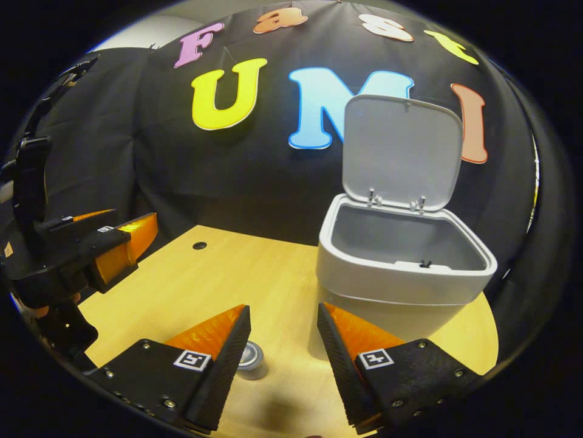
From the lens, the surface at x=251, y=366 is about 18.8 cm away.
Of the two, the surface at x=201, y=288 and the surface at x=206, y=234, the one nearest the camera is the surface at x=201, y=288.
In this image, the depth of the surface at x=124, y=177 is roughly 53.6 cm.
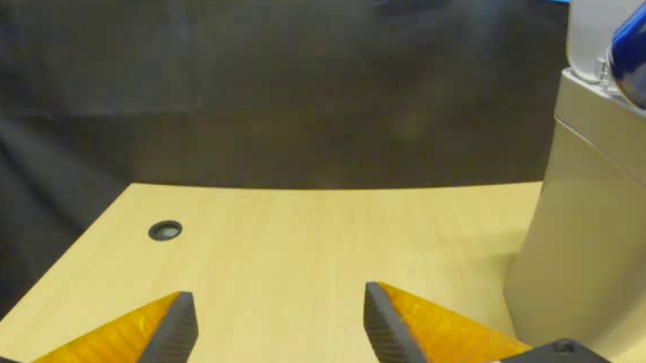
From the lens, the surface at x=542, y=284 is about 31.8 cm away.
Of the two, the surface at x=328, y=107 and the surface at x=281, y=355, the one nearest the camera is the surface at x=281, y=355.
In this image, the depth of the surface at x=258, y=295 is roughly 43.2 cm.
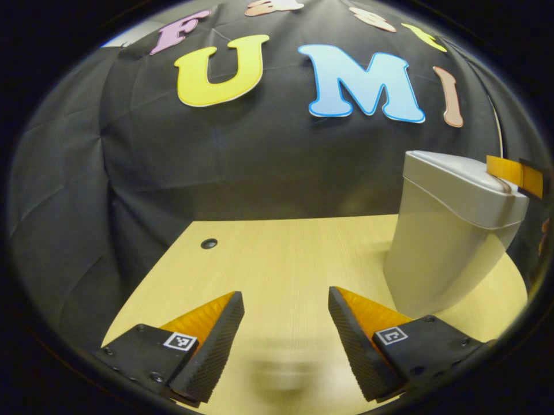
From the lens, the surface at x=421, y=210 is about 21.3 cm away.
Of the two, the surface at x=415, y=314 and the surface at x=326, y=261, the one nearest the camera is the surface at x=415, y=314.
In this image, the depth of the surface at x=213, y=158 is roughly 53.6 cm.
